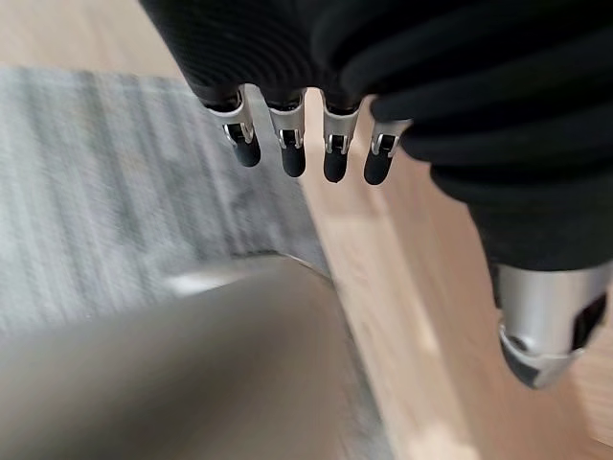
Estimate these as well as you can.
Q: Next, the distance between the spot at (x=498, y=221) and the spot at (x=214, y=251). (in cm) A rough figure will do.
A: 45
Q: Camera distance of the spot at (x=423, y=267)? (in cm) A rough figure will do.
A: 48
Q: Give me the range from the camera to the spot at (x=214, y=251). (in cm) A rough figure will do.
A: 48
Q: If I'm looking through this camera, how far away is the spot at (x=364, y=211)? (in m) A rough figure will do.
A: 0.47
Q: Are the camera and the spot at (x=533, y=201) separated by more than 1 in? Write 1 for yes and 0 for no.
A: 1
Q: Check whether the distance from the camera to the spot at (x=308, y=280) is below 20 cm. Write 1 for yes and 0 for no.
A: 1
